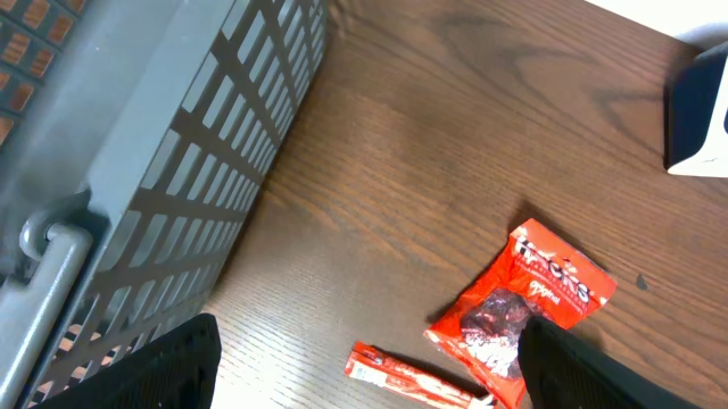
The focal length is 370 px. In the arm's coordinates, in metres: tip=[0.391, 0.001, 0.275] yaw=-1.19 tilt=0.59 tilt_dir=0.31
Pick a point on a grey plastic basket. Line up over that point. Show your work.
Grey plastic basket: pixel (140, 148)
Going straight down, the gripper lands at: (351, 275)
Gap right in the image ≈ -0.072 m
Gap up in the image ≈ 0.054 m
Image right, in the arm's axes = (cos(yaw), sin(yaw)) = (cos(-1.19), sin(-1.19)) = (0.372, -0.928)
Image up, in the arm's axes = (-sin(yaw), cos(yaw)) = (0.928, 0.372)
Move = gap right * image right + gap up * image up = -0.072 * (0.372, -0.928) + 0.054 * (0.928, 0.372) = (0.023, 0.087) m
Target = tip + move = (0.391, 0.001) + (0.023, 0.087) = (0.414, 0.088) m
Distance to move = sqrt(0.023^2 + 0.087^2) = 0.090 m
Already lined up (within 0.02 m)? 0.090 >= 0.02, so no
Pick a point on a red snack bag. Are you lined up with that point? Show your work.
Red snack bag: pixel (542, 280)
Going straight down, the gripper lands at: (351, 275)
Gap right in the image ≈ 0.179 m
Gap up in the image ≈ -0.002 m
Image right, in the arm's axes = (cos(yaw), sin(yaw)) = (cos(-1.19), sin(-1.19)) = (0.372, -0.928)
Image up, in the arm's axes = (-sin(yaw), cos(yaw)) = (0.928, 0.372)
Move = gap right * image right + gap up * image up = 0.179 * (0.372, -0.928) + (-0.002) * (0.928, 0.372) = (0.065, -0.167) m
Target = tip + move = (0.391, 0.001) + (0.065, -0.167) = (0.456, -0.166) m
Distance to move = sqrt(0.065^2 + (-0.167)^2) = 0.179 m
Lined up (within 0.02 m)? 0.179 >= 0.02, so no
